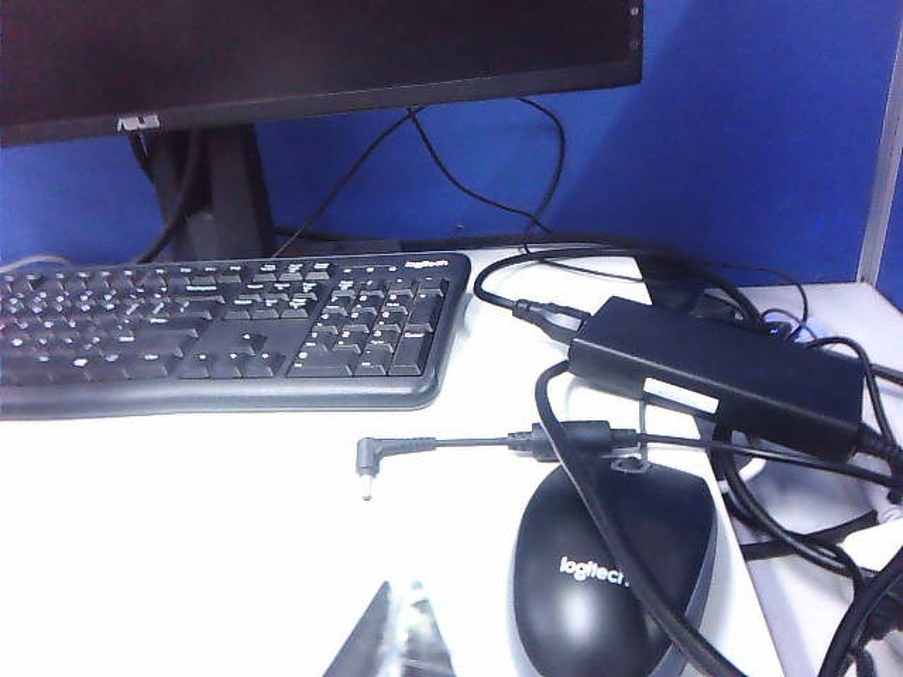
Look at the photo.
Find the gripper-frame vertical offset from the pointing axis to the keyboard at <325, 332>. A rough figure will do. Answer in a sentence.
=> Move the gripper 11 centimetres down.
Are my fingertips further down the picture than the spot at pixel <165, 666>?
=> No.
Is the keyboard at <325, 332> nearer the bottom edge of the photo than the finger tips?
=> No.
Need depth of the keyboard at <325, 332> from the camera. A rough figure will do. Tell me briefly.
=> About 38 centimetres from the camera.
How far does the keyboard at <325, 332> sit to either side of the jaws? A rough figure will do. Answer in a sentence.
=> It's 8 centimetres to the left.
